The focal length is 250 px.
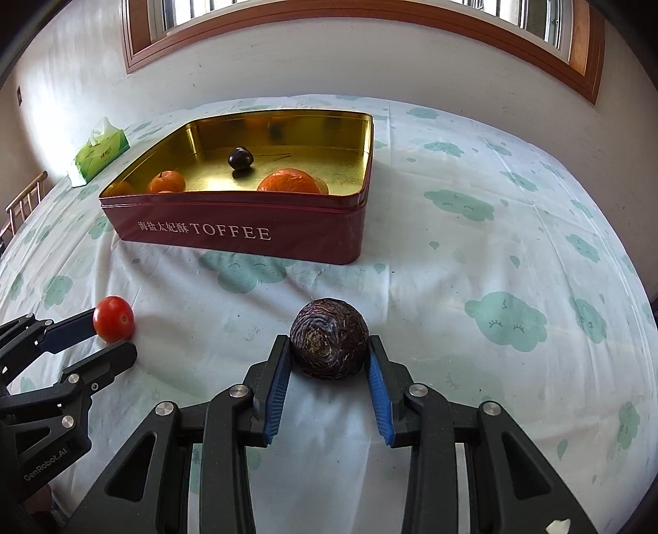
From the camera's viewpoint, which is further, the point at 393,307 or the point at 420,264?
the point at 420,264

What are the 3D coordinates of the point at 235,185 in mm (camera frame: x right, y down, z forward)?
(-91, -92, 227)

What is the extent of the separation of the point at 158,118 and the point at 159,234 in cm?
63.0

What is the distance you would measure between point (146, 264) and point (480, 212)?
0.297 metres

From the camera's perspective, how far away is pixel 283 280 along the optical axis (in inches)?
6.14

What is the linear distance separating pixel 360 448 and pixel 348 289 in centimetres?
9.0

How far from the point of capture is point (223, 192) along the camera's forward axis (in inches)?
5.18

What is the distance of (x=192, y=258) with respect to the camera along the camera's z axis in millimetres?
169

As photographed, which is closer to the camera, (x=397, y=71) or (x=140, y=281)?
(x=140, y=281)

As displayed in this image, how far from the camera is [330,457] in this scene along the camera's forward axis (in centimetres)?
9.5

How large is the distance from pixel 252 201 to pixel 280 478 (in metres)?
0.144

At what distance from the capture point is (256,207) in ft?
0.449

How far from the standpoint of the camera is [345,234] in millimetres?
145

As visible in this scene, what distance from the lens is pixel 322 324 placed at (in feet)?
0.352

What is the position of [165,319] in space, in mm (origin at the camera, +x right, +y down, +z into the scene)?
(-104, 26, 137)

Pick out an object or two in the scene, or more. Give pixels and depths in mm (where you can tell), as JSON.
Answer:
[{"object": "wrinkled dark purple passion fruit", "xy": [329, 336], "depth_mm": 105}, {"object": "tomato", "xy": [114, 318], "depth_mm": 112}, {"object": "wooden chair", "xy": [20, 201]}]

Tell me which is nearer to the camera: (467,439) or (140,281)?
(467,439)

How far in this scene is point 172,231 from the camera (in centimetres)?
16.4
